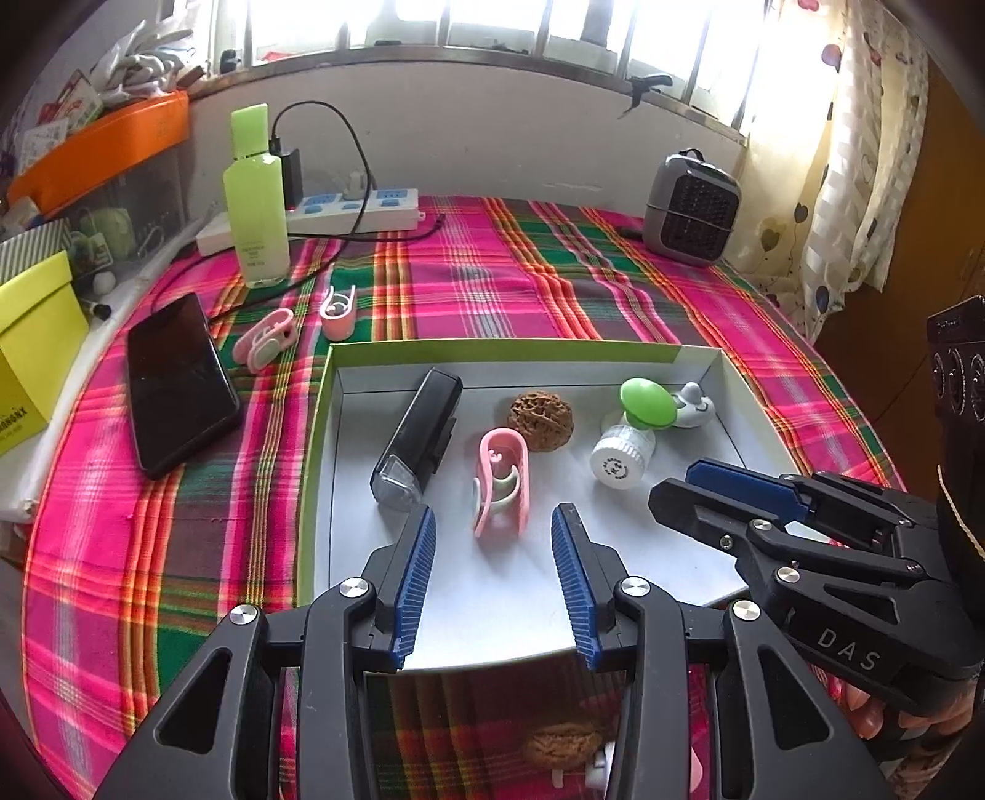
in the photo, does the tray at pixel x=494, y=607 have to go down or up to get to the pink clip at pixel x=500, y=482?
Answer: up
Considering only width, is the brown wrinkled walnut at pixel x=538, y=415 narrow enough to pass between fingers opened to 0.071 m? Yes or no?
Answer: yes
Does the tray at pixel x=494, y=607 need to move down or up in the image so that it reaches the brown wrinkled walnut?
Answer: up
